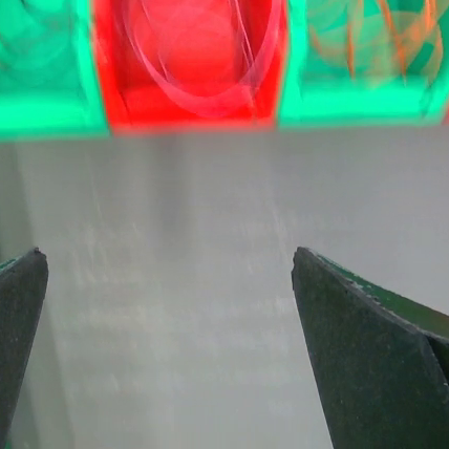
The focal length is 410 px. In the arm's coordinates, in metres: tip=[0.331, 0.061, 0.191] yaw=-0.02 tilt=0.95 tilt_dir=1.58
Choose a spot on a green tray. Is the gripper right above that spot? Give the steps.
Green tray: pixel (40, 92)
Spot straight below the gripper: (180, 242)
Error right in the image: about -0.099 m
Error up in the image: about 0.105 m
Image right, in the arm's axes = (cos(yaw), sin(yaw)) = (cos(-0.02), sin(-0.02)) = (1.000, -0.020)
Image up, in the arm's axes = (-sin(yaw), cos(yaw)) = (0.020, 1.000)
Move = error right * image right + error up * image up = -0.099 * (1.000, -0.020) + 0.105 * (0.020, 1.000) = (-0.097, 0.107) m
Target = tip + move = (0.331, 0.061) + (-0.097, 0.107) = (0.234, 0.168) m
Length of the move = sqrt((-0.097)^2 + 0.107^2) = 0.144 m
Lined up (within 0.02 m)? 0.144 >= 0.02, so no
